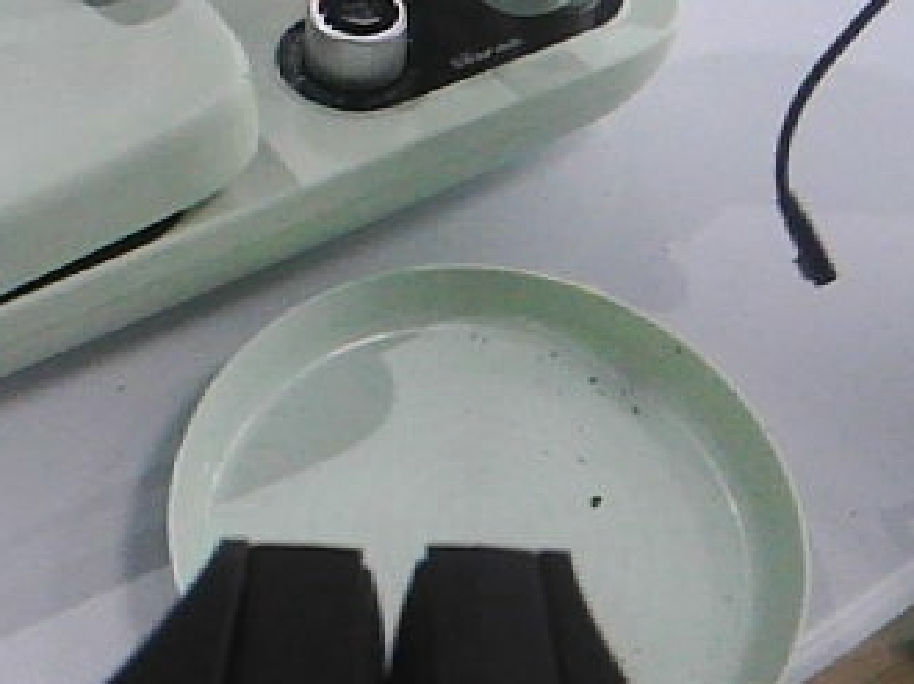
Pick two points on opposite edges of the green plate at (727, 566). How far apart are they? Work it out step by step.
True span ~ 18.5 cm
Edges: (210, 379), (806, 588)
Span in the image = sqrt((806 - 210)**2 + (588 - 379)**2) = 632 px
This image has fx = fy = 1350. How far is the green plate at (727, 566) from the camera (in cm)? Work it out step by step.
Distance = focal length * true span / span in the image = 1350 * 18.5 / 632 = 39.5 cm
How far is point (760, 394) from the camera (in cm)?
45.5
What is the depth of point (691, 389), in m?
0.436
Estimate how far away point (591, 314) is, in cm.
44.8
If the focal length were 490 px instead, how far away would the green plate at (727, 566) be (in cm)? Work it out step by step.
Distance = focal length * true span / span in the image = 490 * 18.5 / 632 = 14.3 cm
